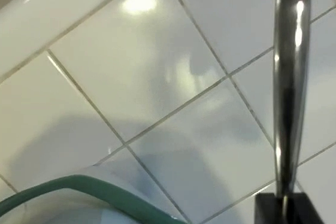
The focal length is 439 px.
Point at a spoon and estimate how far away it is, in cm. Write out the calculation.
Location: (290, 71)
Edges: (273, 73), (307, 75)
Apparent size = sqrt((307 - 273)^2 + (75 - 73)^2) = 34 px
Real size: about 1.2 cm
Depth = focal length * real size / apparent size = 439 * 1.2 / 34 = 15.5 cm
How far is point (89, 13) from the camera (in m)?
0.35
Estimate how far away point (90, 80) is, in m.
0.38
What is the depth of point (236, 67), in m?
0.38
